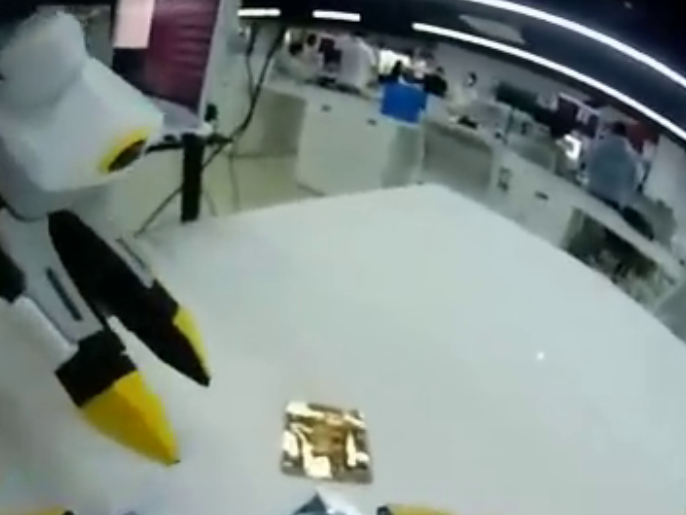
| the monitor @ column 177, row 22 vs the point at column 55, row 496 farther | The monitor @ column 177, row 22 |
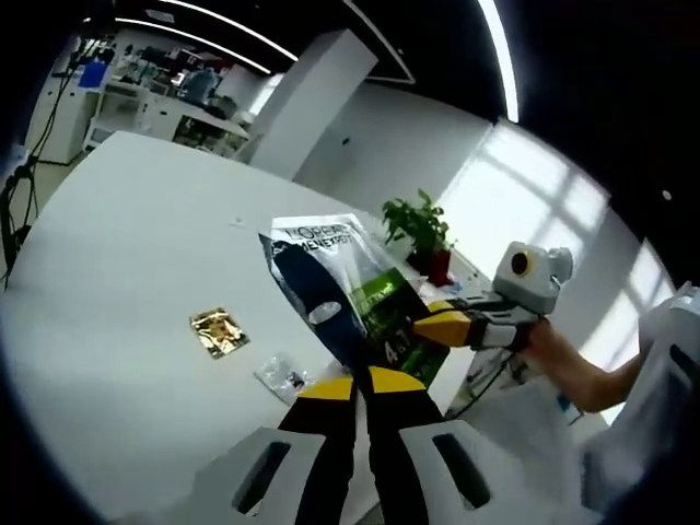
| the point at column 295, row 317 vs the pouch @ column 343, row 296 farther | The point at column 295, row 317 |
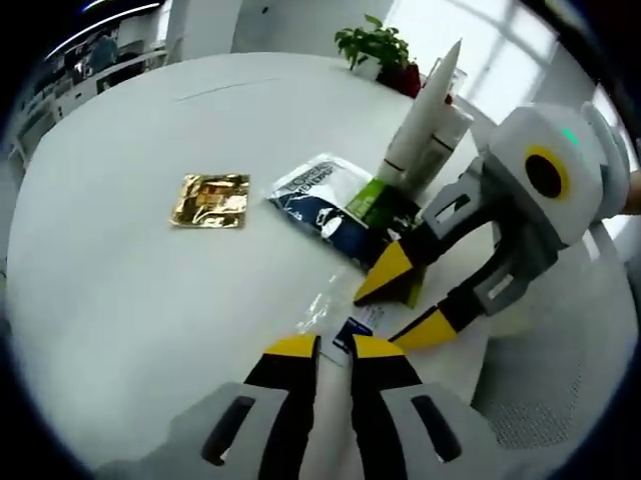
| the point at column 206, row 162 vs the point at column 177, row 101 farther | The point at column 177, row 101 |
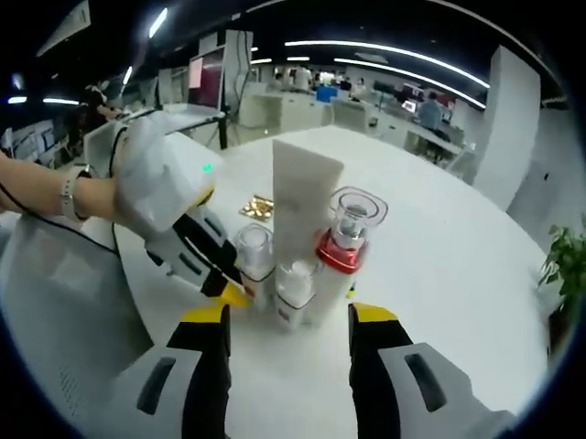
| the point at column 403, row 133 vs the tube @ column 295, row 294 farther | The point at column 403, row 133 |
